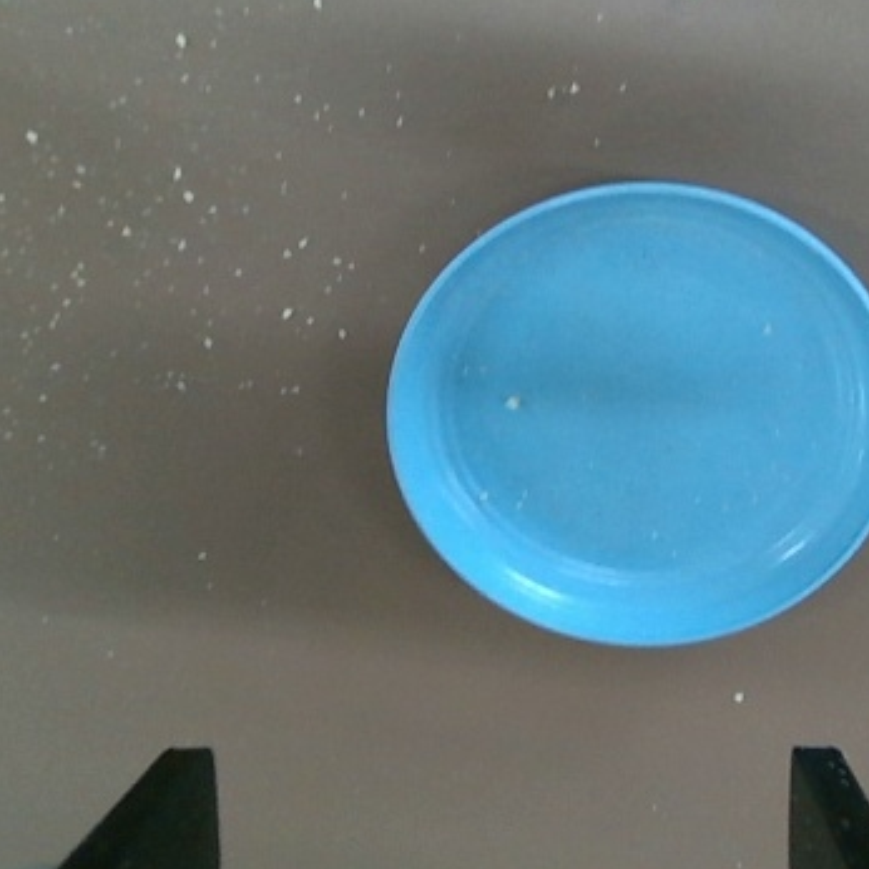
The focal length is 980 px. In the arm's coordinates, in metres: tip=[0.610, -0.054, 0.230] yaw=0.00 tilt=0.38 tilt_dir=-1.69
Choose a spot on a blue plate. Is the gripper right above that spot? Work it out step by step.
Blue plate: at (649, 413)
Spot straight below the gripper: (566, 291)
Error right in the image ≈ 0.033 m
Error up in the image ≈ -0.052 m
Image right, in the arm's axes = (cos(yaw), sin(yaw)) = (cos(0.00), sin(0.00)) = (1.000, 0.000)
Image up, in the arm's axes = (-sin(yaw), cos(yaw)) = (0.000, 1.000)
Move = error right × image right + error up × image up = 0.033 × (1.000, 0.000) + (-0.052) × (0.000, 1.000) = (0.033, -0.052) m
Goal = tip + move = (0.610, -0.054) + (0.033, -0.052) = (0.643, -0.106) m
Distance to move = √(0.033² + (-0.052)²) = 0.062 m
Lined up (within 0.02 m)? 0.062 ≥ 0.02, so no
